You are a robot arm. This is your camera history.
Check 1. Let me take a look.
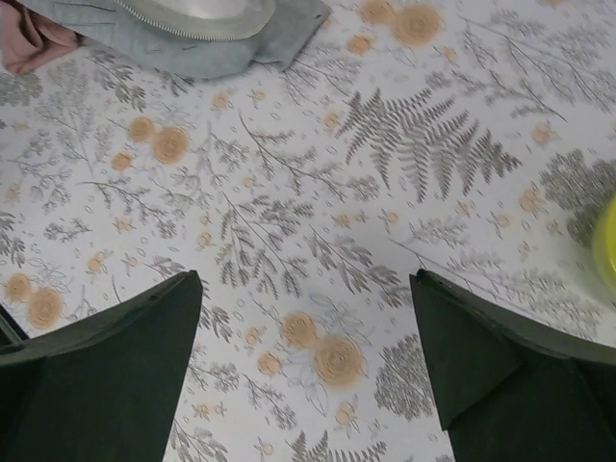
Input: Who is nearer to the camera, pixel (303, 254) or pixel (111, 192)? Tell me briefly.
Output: Pixel (303, 254) is nearer.
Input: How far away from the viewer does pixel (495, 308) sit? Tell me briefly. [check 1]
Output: The camera is 100 mm from pixel (495, 308).
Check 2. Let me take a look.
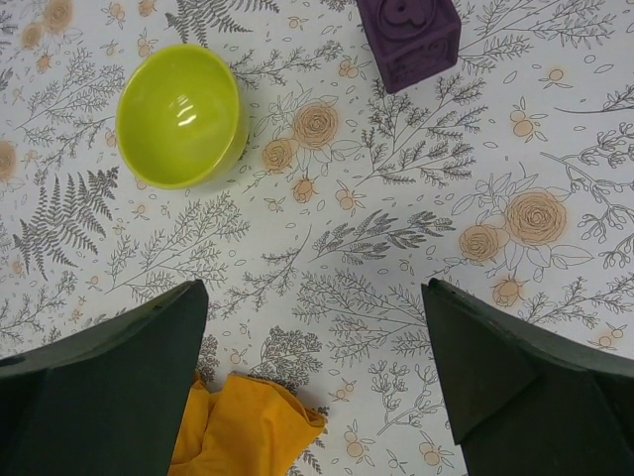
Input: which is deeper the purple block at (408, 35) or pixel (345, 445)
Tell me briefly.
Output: The farther one is pixel (345, 445).
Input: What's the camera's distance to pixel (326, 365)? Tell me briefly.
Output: It's about 308 mm away.
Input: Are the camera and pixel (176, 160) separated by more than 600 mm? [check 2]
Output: no
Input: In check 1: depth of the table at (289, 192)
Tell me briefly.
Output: 340 mm or so.
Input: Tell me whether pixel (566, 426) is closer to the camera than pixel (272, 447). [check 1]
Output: yes
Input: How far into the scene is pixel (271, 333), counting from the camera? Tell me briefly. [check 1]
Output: The camera is 318 mm from pixel (271, 333).
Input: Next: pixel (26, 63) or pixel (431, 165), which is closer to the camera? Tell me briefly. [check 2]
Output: Pixel (431, 165) is closest.
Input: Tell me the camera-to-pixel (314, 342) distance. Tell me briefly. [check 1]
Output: 310 mm.
